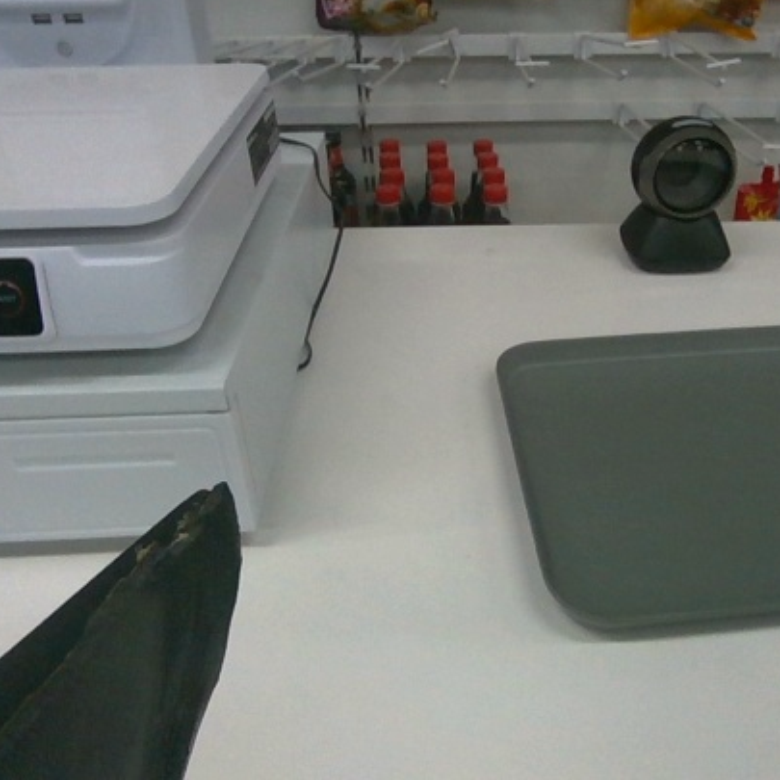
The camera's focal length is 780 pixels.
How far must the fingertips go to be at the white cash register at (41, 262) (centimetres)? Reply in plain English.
Measured at the fingertips, my distance to the white cash register at (41, 262) is 31.7 centimetres.
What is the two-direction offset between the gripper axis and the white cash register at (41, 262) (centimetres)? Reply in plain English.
To center the white cash register at (41, 262) on the tool axis, the gripper moves 20.0 centimetres to the left and 7.6 centimetres down.
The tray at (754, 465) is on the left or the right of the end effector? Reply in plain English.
To bring the tool in line with the tray at (754, 465), nudge it right.
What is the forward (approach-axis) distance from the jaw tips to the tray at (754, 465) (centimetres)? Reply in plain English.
Measured along the approach axis, the fingertips are short of the tray at (754, 465) by 29.7 centimetres.
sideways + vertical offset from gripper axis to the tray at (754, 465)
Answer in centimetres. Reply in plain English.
To center the tray at (754, 465) on the tool axis, the gripper moves 15.9 centimetres to the right and 24.5 centimetres down.
